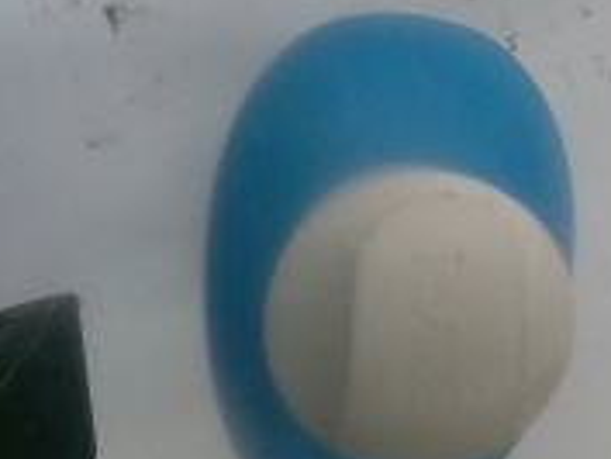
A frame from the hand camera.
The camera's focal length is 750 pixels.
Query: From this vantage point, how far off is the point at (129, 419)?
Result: 27.6 centimetres
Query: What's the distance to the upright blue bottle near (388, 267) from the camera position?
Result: 6.7 centimetres
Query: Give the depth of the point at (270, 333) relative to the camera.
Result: 7.9 centimetres
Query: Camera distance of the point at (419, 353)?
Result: 6.9 centimetres
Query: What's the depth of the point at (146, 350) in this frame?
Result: 27.2 centimetres
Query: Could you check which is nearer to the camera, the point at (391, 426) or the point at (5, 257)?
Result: the point at (391, 426)
